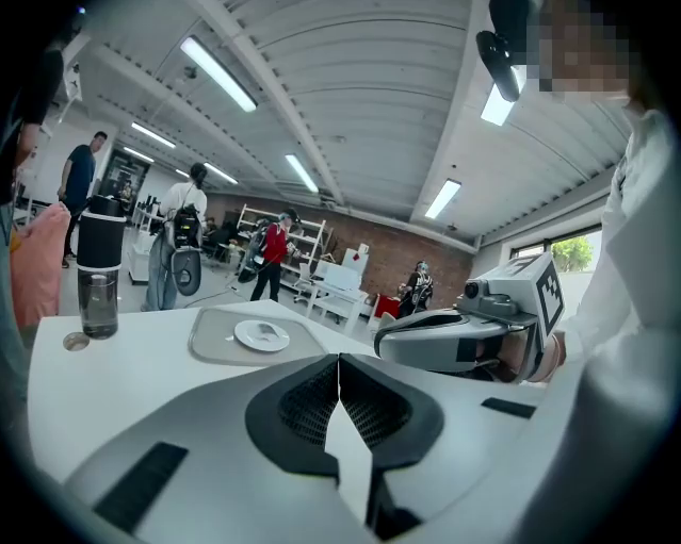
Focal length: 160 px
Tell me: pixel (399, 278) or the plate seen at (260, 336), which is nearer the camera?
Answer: Should be the plate seen at (260, 336).
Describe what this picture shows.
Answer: A wide-angle view over a gripper's dark jaws shows a white table with a tray, a small white dish and a bottle, with another handheld gripper at the right and several people standing in a large room with a brick wall.
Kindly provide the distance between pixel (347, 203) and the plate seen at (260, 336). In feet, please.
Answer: Somewhere around 14.9ft.
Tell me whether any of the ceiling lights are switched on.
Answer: Yes, several of the ceiling lights are on.
